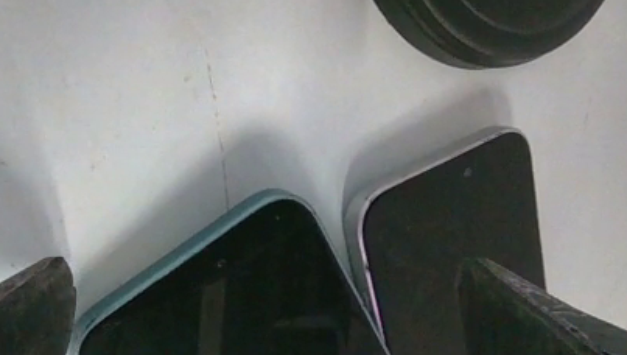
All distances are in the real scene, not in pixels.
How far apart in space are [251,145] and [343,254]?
0.151 feet

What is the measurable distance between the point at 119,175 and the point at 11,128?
27mm

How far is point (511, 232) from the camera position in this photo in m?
0.227

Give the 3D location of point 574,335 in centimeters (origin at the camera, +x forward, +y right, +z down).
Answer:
(9.9, 3.8, 2.3)

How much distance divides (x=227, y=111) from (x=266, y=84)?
1.3cm

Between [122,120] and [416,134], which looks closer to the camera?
[122,120]

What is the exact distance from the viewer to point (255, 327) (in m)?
0.178

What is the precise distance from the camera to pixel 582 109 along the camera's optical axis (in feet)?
0.828

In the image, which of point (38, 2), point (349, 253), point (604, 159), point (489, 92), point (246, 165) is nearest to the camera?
point (38, 2)

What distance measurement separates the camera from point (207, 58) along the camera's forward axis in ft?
0.545

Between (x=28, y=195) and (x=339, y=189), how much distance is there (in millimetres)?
87

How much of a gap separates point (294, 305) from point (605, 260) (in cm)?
15.4

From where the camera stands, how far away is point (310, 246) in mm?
181

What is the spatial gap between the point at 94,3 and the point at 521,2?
0.405 ft

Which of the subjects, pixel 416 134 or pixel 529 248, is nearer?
pixel 416 134

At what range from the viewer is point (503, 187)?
0.726 feet

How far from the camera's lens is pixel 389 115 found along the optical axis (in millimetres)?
202

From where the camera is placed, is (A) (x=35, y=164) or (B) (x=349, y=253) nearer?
(A) (x=35, y=164)

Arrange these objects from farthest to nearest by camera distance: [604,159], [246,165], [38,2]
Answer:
[604,159], [246,165], [38,2]

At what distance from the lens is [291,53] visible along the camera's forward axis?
7.06 inches

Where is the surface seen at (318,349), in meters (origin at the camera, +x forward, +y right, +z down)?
(0.190, 0.001, 0.049)

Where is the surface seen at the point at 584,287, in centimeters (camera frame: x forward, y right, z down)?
(27.2, 10.7, 4.4)

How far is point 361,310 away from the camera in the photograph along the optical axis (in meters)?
0.196
